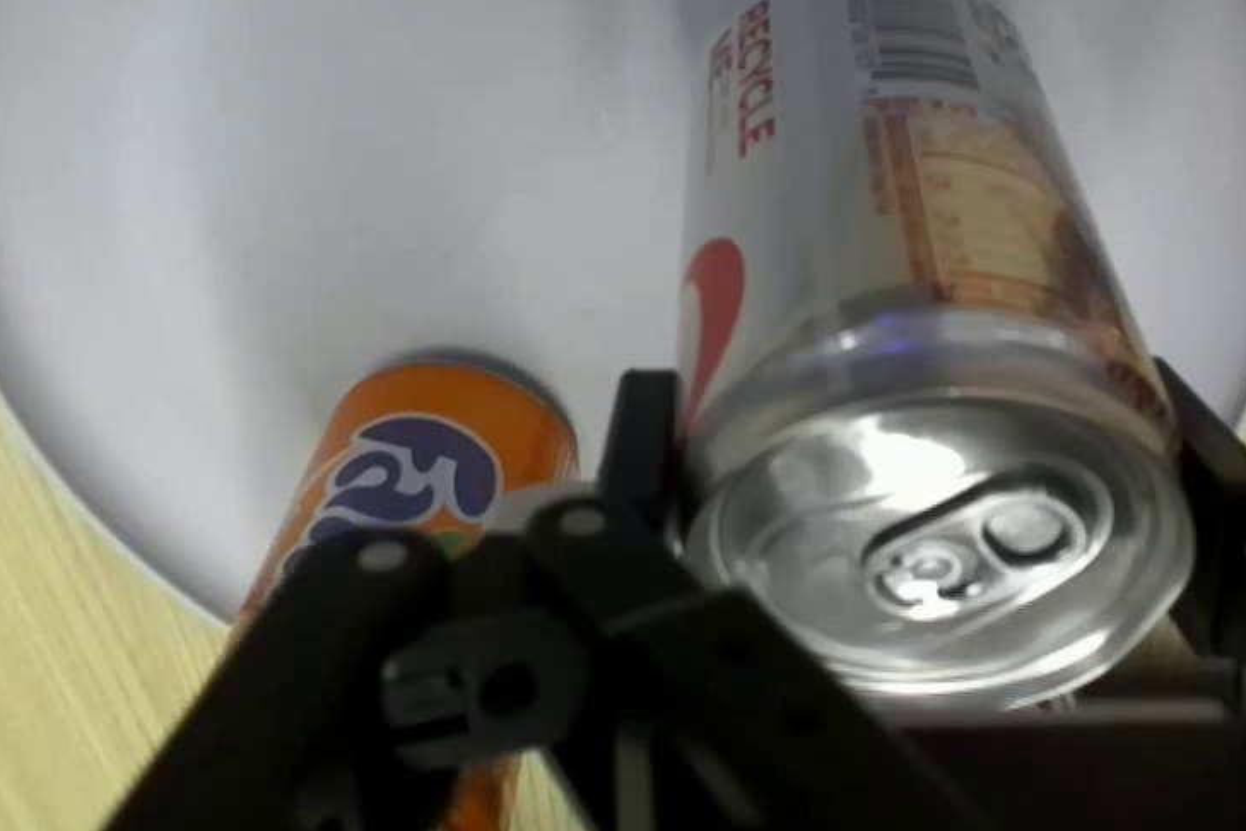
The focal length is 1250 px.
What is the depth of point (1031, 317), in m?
0.131
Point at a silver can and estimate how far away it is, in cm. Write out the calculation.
Pixel: (870, 247)
Edges: (679, 341), (1135, 322)
Apparent size = √((1135 − 679)² + (341 − 322)²) = 456 px
Actual size ≈ 5.3 cm
Distance = focal length × actual size / apparent size = 1250 × 5.3 / 456 = 14.5 cm
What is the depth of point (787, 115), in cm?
16.8
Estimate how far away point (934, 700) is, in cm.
15.0
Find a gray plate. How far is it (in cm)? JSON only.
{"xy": [327, 93], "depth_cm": 23.8}
